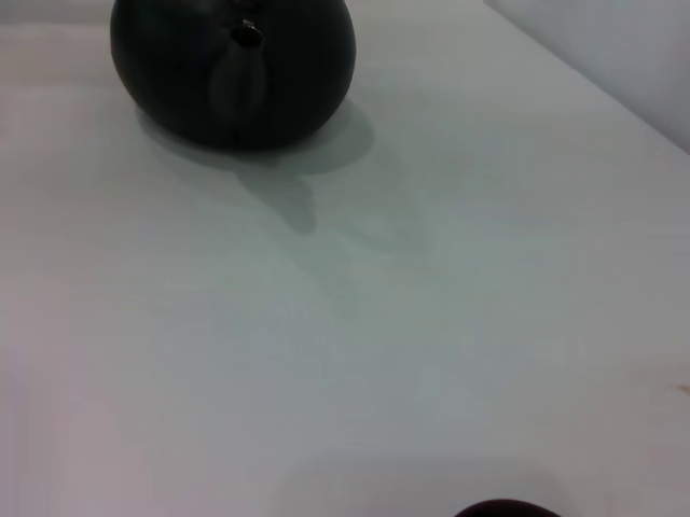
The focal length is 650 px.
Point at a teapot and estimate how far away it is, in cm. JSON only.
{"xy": [233, 74], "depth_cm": 27.6}
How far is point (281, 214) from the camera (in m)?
0.315
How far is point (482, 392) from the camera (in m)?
0.247
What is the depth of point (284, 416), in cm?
22.4
